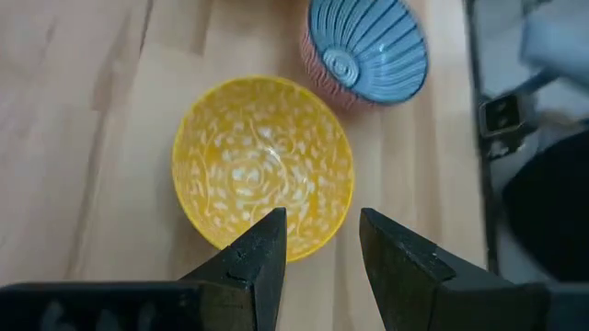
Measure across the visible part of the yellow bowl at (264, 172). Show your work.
True span ≈ 11.7 cm
Edges: (172, 148), (353, 183)
Apparent span = √((353 − 172)² + (183 − 148)²) = 184 px
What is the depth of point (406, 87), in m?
0.270
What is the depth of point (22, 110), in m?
0.186
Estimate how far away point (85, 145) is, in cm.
19.4
